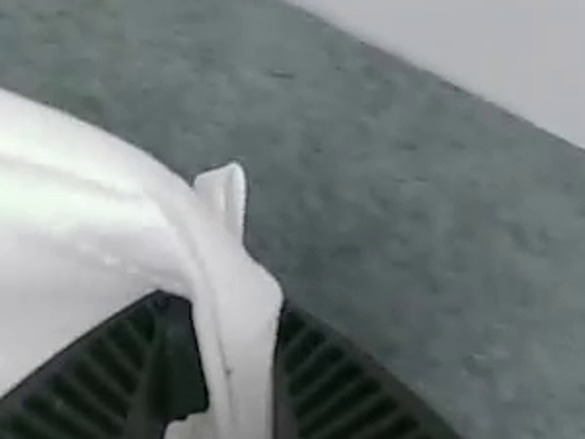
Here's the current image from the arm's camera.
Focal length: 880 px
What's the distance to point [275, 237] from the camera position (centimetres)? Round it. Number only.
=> 38
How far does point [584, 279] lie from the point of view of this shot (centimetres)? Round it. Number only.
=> 44
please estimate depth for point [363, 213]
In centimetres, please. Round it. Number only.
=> 40
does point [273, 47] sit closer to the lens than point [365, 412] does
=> No.
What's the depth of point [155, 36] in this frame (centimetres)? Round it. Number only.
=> 38
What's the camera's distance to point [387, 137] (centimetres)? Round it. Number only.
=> 42
